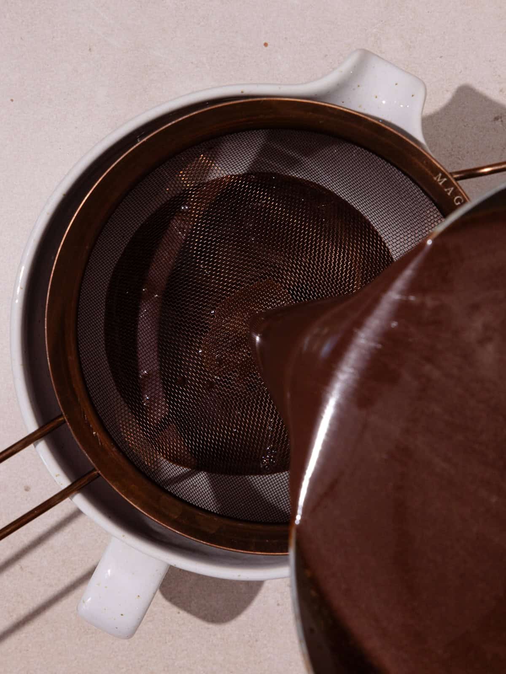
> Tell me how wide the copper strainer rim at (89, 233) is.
6.2 inches
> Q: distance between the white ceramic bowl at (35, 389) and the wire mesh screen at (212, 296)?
3.3 inches
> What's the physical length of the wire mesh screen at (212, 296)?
6.3 inches
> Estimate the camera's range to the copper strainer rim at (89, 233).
11.5 inches
